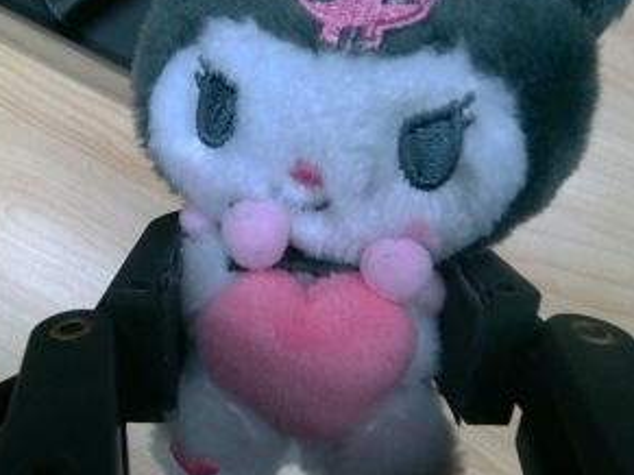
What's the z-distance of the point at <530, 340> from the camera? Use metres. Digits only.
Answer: 0.077
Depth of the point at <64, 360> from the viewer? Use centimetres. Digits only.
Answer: 5.9
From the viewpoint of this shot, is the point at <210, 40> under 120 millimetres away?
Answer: yes
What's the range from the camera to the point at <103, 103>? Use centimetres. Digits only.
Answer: 24.4
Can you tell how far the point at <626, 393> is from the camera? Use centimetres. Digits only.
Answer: 6.0
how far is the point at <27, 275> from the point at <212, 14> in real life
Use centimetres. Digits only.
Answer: 23.7
